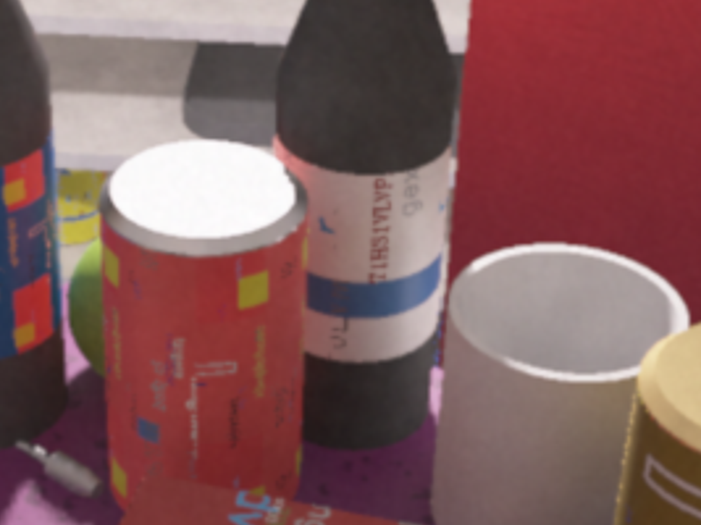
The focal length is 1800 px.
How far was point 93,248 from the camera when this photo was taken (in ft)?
2.16

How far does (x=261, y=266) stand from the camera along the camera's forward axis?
1.802 feet

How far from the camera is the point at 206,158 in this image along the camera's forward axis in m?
0.58

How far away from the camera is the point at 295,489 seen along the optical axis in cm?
62.1
